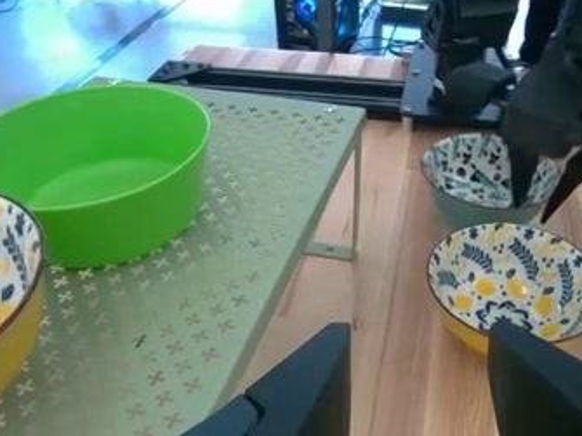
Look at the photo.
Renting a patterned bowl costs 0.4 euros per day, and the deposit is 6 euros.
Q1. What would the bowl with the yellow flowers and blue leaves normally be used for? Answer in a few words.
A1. Holding or serving food

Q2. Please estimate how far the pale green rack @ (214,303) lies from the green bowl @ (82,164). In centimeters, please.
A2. 13.6

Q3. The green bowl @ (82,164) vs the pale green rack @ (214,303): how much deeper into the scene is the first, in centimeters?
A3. 8.3

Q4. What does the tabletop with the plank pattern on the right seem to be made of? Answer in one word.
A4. Wood

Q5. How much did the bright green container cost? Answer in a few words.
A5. Can't tell from the photo

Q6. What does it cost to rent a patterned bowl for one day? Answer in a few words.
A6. 0.4 euros

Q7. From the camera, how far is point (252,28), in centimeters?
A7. 329.2

